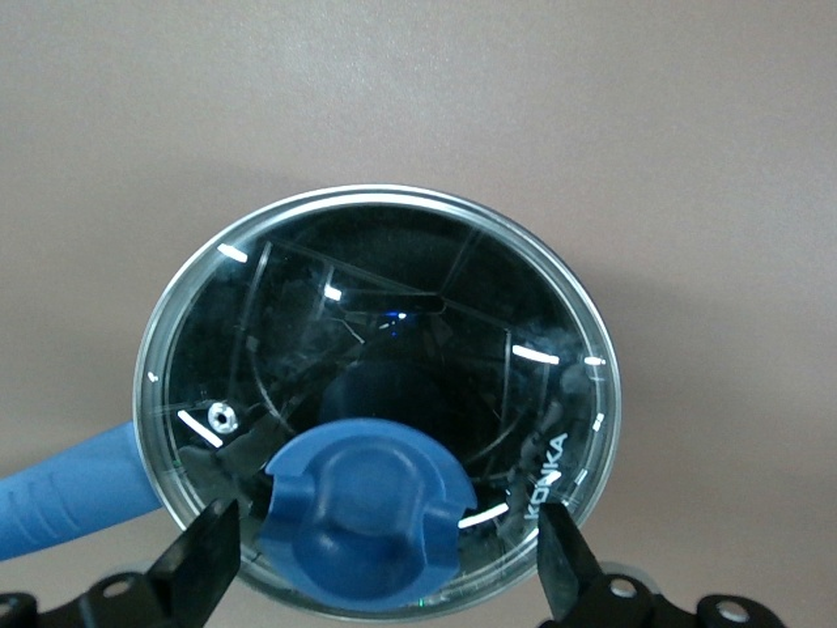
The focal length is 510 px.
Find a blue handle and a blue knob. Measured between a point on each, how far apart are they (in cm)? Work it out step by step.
Blue handle: at (67, 491), depth ≈ 19.0 cm
Blue knob: at (366, 509), depth ≈ 14.6 cm
Gap across the image ≈ 11.9 cm
Depth gap = 19.0 − 14.6 = 4.4 cm
Straight-line distance = √(gap across the image² + depth gap²) = √(11.9² + 4.4²) = 12.7 cm
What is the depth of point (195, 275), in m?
0.164
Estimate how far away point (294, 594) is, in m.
0.181
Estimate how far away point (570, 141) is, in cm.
23.9
